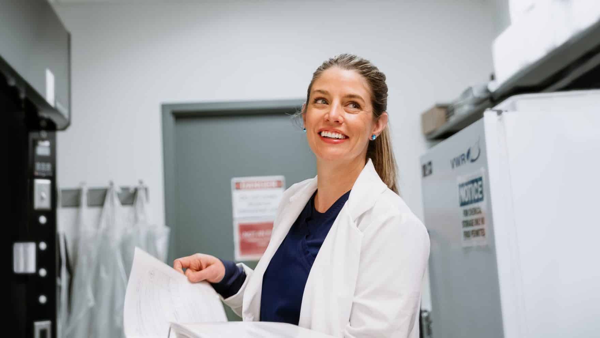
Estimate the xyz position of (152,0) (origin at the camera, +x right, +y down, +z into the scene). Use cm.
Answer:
(-86, -98, 303)

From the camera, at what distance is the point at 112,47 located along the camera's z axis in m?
3.01

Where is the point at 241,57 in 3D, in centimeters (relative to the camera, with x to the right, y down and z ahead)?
(-34, -65, 304)

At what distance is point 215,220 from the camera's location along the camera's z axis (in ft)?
9.73

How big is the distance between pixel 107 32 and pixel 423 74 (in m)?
1.86

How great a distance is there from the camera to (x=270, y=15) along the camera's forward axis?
10.1ft

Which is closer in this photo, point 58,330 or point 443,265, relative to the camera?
point 443,265

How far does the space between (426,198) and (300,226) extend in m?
1.01

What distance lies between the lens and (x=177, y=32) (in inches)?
120

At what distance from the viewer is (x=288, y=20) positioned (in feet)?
10.1

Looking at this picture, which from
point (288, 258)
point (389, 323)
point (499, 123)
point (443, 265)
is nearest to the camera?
point (389, 323)

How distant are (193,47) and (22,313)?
1774 millimetres

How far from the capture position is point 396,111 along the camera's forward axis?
3016 mm

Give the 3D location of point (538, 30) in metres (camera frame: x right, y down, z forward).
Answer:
(0.87, -0.50, 1.90)

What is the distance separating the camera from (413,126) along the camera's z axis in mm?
3006

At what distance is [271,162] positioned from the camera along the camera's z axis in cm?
303

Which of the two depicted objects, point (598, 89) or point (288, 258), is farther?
point (598, 89)

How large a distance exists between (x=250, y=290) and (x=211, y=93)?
2083 mm

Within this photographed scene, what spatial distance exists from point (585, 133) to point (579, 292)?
1.45 feet

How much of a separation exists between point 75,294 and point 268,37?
1.76m

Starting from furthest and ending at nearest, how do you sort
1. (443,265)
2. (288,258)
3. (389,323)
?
(443,265), (288,258), (389,323)

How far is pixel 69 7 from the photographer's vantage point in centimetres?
303

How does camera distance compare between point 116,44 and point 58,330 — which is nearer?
point 58,330
